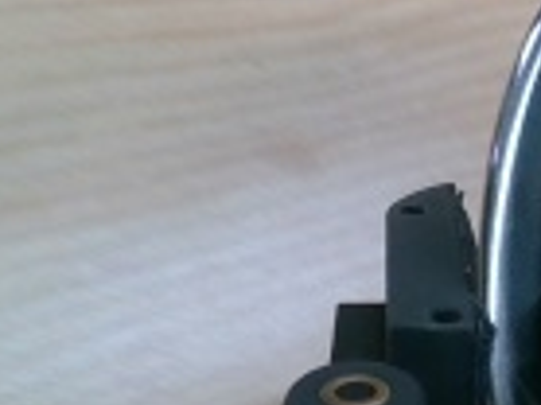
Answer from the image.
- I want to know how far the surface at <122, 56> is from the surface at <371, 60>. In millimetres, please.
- Approximately 57 millimetres.
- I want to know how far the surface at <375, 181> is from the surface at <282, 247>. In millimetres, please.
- Approximately 29 millimetres.
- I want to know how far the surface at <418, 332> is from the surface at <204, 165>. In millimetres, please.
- Approximately 100 millimetres.
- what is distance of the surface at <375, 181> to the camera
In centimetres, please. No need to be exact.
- Roughly 18 centimetres from the viewpoint.
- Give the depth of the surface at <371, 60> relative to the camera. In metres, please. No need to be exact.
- Close to 0.20 metres.
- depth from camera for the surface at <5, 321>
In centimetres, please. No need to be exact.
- Estimated at 14 centimetres.
